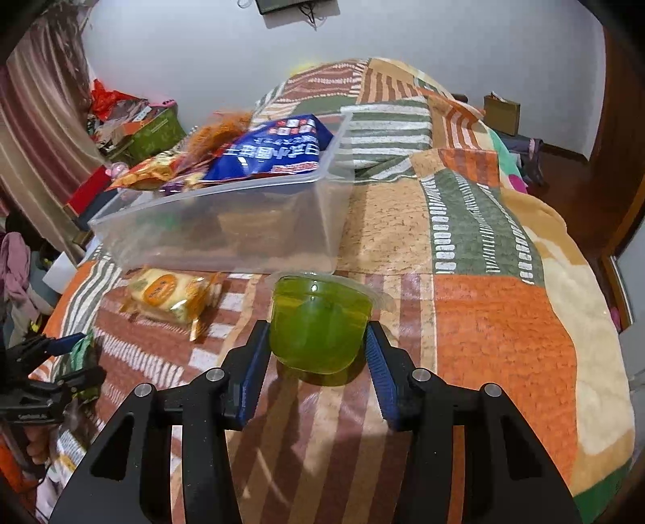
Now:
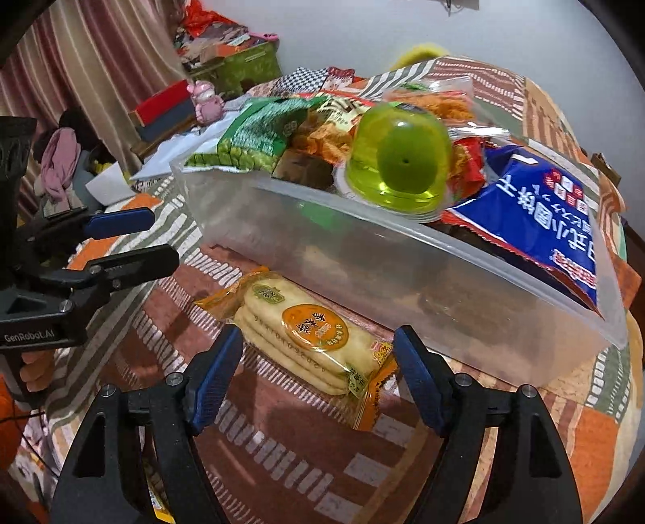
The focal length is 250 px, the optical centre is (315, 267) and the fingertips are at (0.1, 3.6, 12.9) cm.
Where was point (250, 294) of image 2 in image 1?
[132, 289]
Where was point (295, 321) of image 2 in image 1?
[149, 293]
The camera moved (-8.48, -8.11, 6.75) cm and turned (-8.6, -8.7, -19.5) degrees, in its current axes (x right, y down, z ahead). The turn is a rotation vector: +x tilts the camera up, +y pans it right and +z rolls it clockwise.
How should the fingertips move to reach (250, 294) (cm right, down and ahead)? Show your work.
In image 1: (132, 289)
Lens distortion: too large to triangulate
Estimated depth ≈ 12.5 cm
Right of the camera ≈ -3.4 cm
Down from the camera ≈ 1.4 cm
Offset = (right, down, depth) - fingertips = (-3.4, 1.4, 12.5) - (0.1, 3.6, 12.9) = (-3.5, -2.2, -0.4) cm
Between the fingers? no
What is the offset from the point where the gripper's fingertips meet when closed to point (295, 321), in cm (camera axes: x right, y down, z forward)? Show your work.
In image 1: (149, 293)
Lens distortion: too large to triangulate
Estimated depth ≈ 11.2 cm
Right of the camera = (x - centre x) × depth / focal length = (295 - 315) × 11.2 / 250 = -0.9 cm
Down from the camera = (y - centre y) × depth / focal length = (321 - 267) × 11.2 / 250 = 2.4 cm
Offset = (right, down, depth) - fingertips = (-0.9, 2.4, 11.2) - (0.1, 3.6, 12.9) = (-1.0, -1.2, -1.7) cm
Between the fingers? maybe
